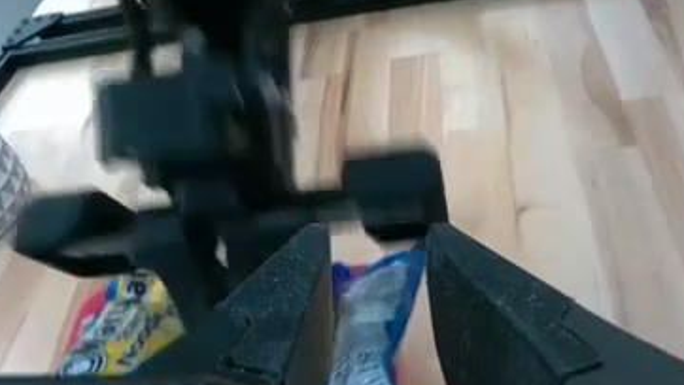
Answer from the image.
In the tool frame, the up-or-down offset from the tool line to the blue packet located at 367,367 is 0.121m down.
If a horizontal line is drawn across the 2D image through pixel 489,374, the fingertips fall above it.
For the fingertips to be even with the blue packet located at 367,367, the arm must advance 0.113m.
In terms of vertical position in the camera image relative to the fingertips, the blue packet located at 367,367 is further down.
